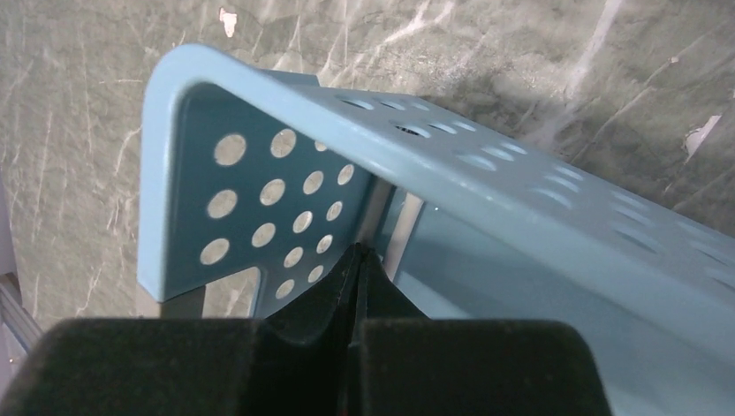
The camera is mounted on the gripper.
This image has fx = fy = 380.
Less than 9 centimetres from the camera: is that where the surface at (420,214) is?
No
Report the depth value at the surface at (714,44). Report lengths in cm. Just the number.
8.9
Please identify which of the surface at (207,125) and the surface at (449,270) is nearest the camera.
surface at (207,125)
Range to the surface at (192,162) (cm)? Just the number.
8.2
